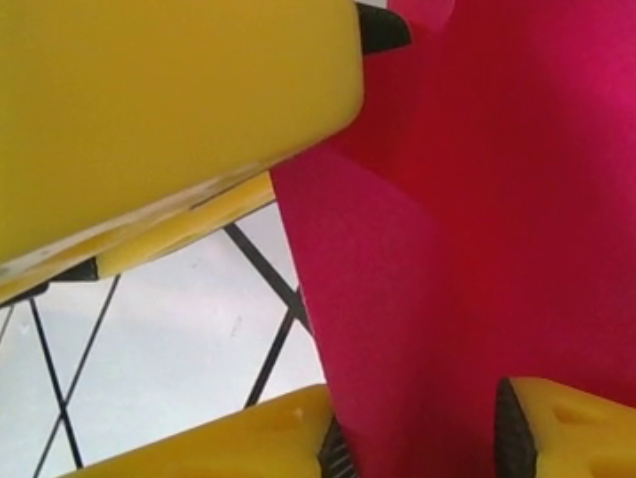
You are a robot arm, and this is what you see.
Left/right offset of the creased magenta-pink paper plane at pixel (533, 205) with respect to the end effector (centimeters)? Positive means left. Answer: -1.7
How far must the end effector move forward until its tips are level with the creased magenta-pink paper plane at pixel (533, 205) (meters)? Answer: 0.028
